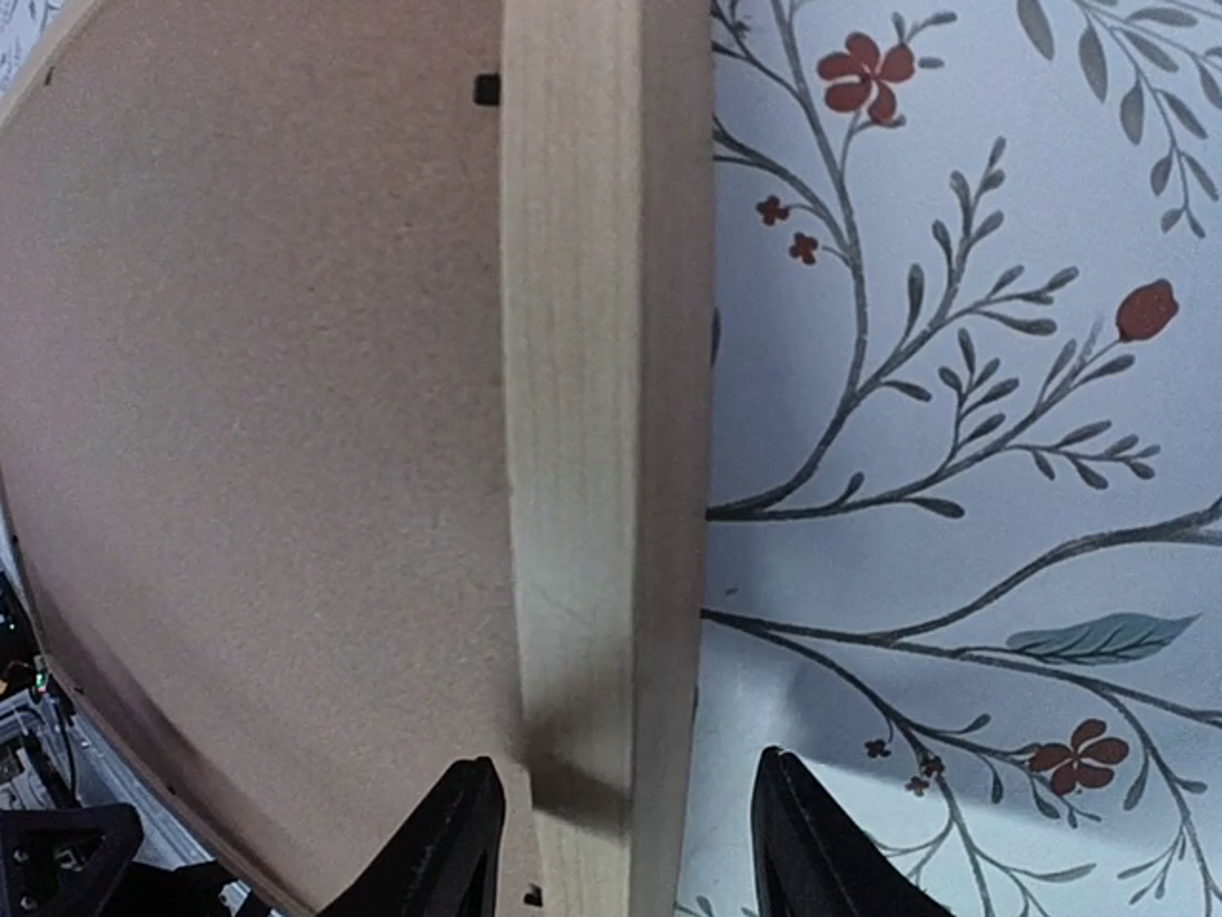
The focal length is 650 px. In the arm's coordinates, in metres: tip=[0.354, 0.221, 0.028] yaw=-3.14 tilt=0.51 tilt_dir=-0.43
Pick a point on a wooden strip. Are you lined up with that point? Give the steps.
Wooden strip: pixel (608, 77)
Where the gripper would land: (623, 788)
Error right in the picture ≈ 0.002 m
Error up in the picture ≈ 0.099 m
Picture right, in the arm's axes = (cos(yaw), sin(yaw)) = (cos(-3.14), sin(-3.14)) = (-1.000, -0.002)
Picture up, in the arm's axes = (-sin(yaw), cos(yaw)) = (0.002, -1.000)
Move = error right × picture right + error up × picture up = 0.002 × (-1.000, -0.002) + 0.099 × (0.002, -1.000) = (-0.002, -0.099) m
New position = tip + move = (0.354, 0.221) + (-0.002, -0.099) = (0.352, 0.122) m
Length of the move = √((-0.002)² + (-0.099)²) = 0.099 m
Lined up (within 0.02 m)? 0.099 ≥ 0.02, so no
